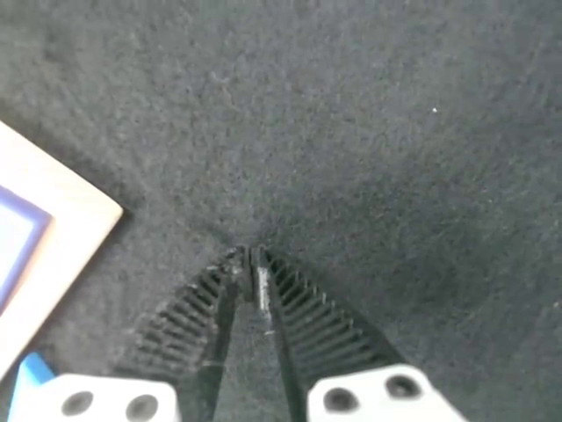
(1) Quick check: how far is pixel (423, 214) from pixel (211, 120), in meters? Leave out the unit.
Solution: 0.071
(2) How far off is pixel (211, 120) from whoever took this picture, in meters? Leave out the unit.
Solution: 0.116
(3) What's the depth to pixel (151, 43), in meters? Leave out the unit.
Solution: 0.109
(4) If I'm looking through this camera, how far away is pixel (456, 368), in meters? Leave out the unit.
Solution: 0.140
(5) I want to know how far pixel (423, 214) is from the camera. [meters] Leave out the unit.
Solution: 0.124
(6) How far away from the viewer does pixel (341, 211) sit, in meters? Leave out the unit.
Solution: 0.124
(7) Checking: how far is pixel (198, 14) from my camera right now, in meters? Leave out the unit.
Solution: 0.107
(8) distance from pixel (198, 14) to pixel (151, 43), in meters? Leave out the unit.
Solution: 0.015
